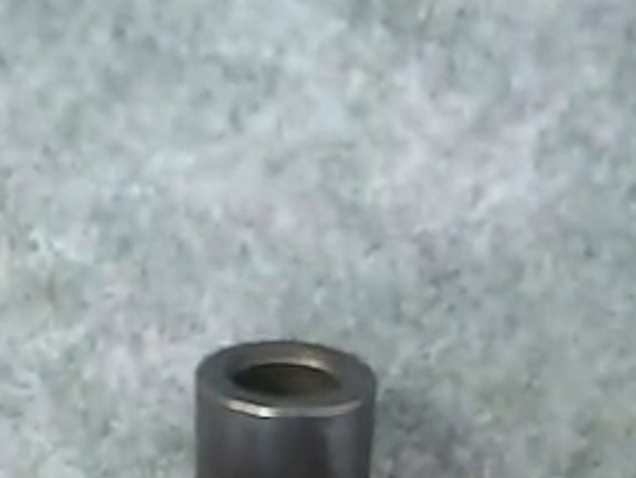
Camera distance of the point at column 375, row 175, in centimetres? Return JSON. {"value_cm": 12.7}
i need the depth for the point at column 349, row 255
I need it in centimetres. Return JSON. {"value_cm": 12.7}
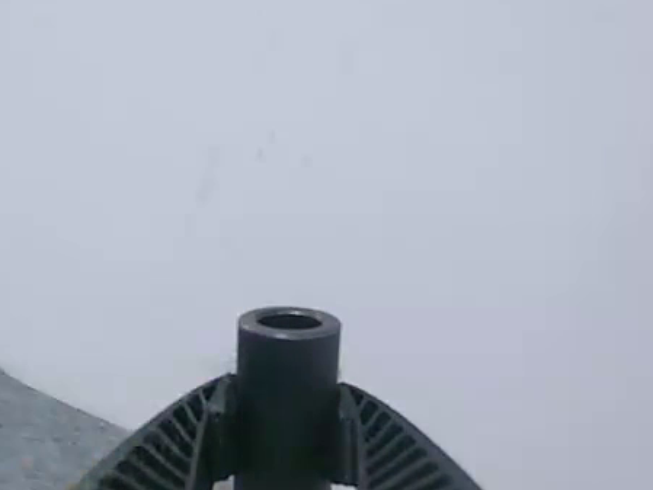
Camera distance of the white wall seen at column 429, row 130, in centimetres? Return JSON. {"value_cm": 34.3}
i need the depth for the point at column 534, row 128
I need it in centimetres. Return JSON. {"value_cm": 33.4}
